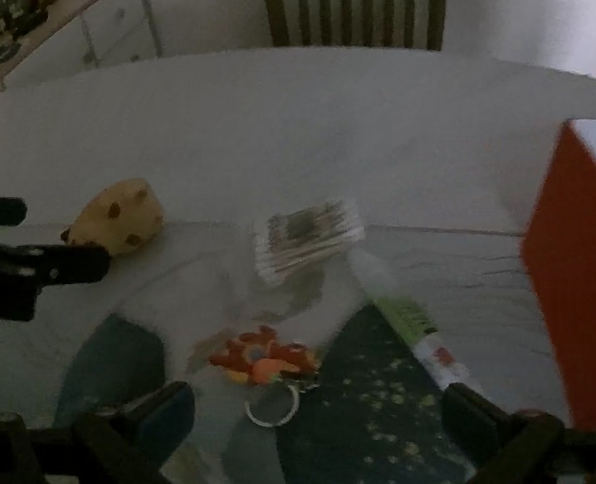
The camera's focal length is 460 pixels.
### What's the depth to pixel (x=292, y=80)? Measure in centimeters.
47.1 cm

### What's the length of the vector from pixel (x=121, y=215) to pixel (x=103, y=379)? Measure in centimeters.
11.0 cm

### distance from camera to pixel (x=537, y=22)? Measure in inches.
38.2 in

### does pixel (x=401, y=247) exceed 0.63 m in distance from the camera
no

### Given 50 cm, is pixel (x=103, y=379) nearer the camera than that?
yes

